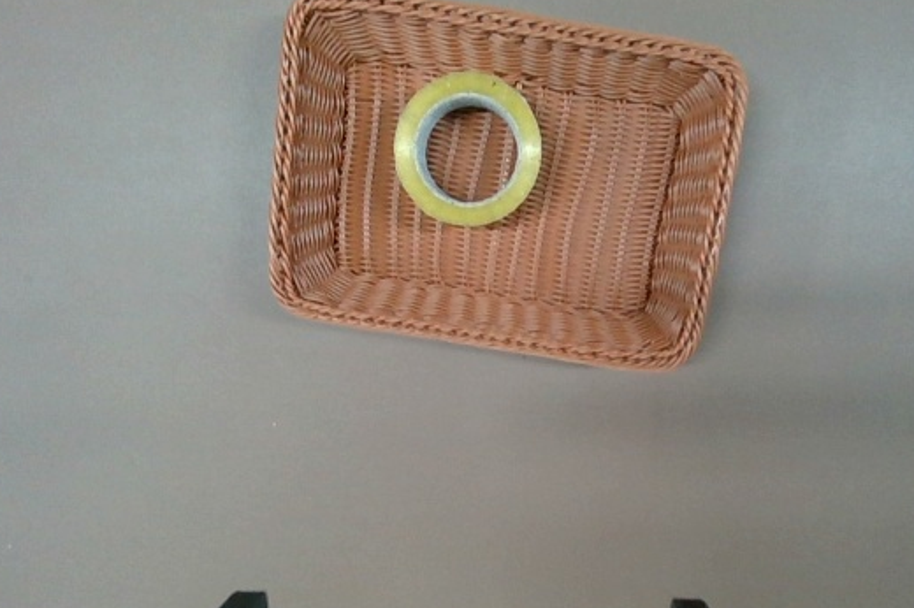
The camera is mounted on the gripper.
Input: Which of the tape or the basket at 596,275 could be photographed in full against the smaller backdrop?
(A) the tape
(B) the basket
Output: (A) the tape
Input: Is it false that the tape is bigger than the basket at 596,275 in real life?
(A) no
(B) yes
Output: (B) yes
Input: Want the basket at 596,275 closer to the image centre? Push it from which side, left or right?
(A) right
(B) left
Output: (A) right
